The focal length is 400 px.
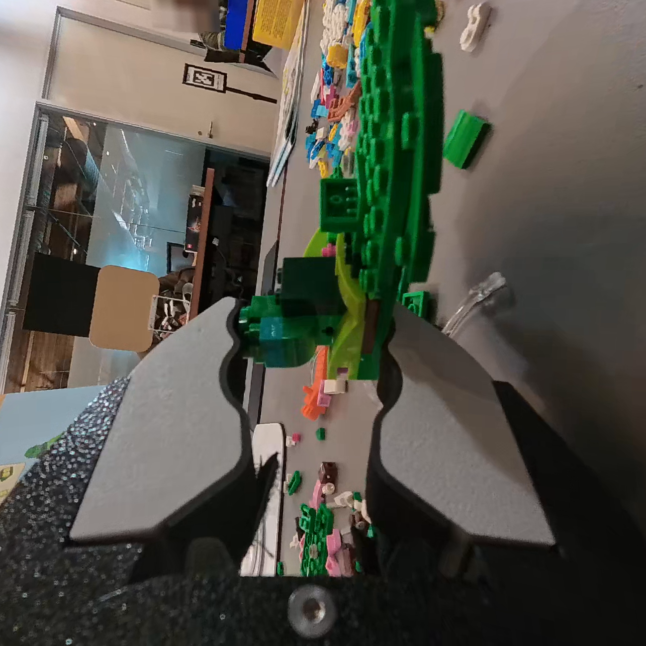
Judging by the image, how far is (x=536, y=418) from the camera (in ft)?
0.275

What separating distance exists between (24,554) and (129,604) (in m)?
0.021

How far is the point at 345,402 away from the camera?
23.2 centimetres

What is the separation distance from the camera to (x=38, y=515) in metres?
0.061

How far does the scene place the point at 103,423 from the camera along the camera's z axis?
0.078 m

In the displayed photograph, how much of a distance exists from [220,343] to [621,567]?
0.088 m

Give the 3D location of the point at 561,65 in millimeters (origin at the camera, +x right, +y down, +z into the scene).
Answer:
(65, -71, 115)

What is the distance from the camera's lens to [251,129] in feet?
13.802

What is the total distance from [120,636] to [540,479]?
6.8cm

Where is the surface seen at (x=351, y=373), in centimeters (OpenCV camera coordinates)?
(0.9, 1.6, 12.7)

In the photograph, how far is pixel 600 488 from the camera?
70 mm

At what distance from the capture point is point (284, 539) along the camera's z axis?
316 millimetres

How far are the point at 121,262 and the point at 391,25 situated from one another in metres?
4.173

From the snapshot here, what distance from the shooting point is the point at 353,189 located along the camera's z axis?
0.095m

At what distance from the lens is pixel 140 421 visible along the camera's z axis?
79 mm

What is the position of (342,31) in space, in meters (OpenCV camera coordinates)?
(0.015, -0.236, 0.332)

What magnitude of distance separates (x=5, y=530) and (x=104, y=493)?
1.4cm
